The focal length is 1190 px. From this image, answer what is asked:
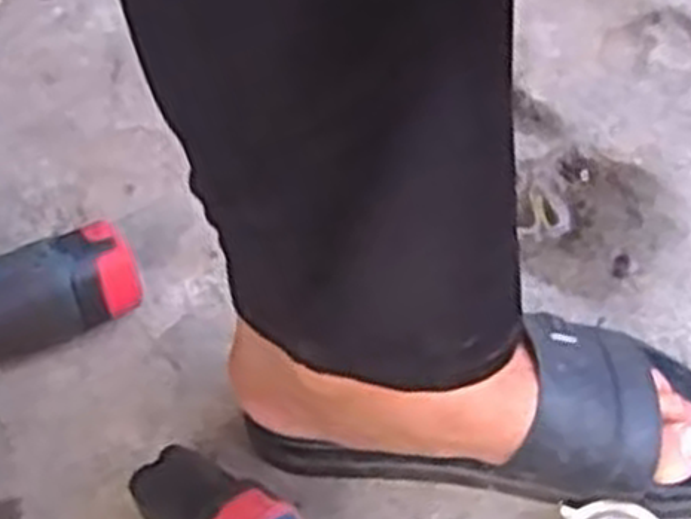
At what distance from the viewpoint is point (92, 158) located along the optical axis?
0.84 meters

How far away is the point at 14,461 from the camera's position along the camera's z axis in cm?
66.5

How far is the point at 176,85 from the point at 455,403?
238 millimetres

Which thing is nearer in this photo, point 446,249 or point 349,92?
point 349,92

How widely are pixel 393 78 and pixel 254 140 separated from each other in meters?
0.05

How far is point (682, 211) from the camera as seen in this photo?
0.78m

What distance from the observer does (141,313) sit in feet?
2.41

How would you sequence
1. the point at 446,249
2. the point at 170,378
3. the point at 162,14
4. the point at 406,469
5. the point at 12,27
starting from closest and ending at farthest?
the point at 162,14 < the point at 446,249 < the point at 406,469 < the point at 170,378 < the point at 12,27

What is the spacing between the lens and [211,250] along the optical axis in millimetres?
772

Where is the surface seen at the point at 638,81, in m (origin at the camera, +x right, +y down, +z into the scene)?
(0.217, -0.133, 0.867)

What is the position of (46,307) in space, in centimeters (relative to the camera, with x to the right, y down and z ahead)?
(-16.7, 2.7, 68.7)

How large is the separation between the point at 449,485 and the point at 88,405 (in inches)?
8.45

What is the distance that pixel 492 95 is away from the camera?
0.40 meters

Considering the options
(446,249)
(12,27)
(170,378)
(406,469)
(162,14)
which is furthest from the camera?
(12,27)

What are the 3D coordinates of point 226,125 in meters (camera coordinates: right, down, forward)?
(-0.039, -0.044, 0.403)

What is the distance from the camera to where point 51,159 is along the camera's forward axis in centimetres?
83.7

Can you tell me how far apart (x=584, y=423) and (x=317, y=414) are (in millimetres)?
135

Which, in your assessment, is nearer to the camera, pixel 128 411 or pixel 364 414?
pixel 364 414

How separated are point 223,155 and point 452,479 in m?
0.29

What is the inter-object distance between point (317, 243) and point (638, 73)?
507 mm

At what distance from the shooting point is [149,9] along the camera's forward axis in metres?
0.39

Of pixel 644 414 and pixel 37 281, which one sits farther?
pixel 37 281

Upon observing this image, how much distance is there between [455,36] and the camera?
0.38 meters
